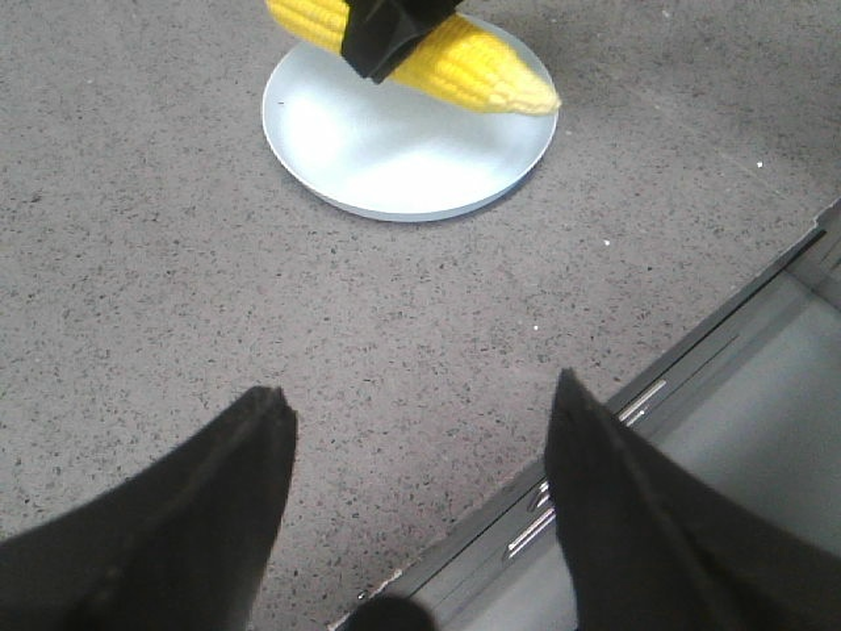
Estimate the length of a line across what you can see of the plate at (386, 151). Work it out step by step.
Physical span ≈ 16.3 cm
Edges: (263, 109), (517, 181)
Apparent span = sqrt((517 - 263)^2 + (181 - 109)^2) = 264 px
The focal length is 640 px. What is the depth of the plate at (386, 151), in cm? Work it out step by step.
Distance = focal length * physical span / apparent span = 640 * 16.3 / 264 = 39.5 cm
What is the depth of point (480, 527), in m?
0.307
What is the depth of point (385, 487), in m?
0.292
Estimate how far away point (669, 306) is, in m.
0.343
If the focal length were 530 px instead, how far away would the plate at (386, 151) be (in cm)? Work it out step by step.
Distance = focal length * physical span / apparent span = 530 * 16.3 / 264 = 32.7 cm
